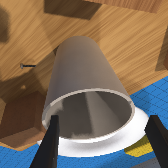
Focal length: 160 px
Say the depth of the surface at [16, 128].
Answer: 9.0 inches.
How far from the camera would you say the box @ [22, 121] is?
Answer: 9.1 inches.
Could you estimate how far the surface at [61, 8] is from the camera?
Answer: 6.8 inches.
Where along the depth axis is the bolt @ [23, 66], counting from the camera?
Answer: 8.6 inches.
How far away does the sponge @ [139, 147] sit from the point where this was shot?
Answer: 16.6 inches.
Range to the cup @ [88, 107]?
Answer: 8.0 inches.
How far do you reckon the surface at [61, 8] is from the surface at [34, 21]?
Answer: 1.4 inches.
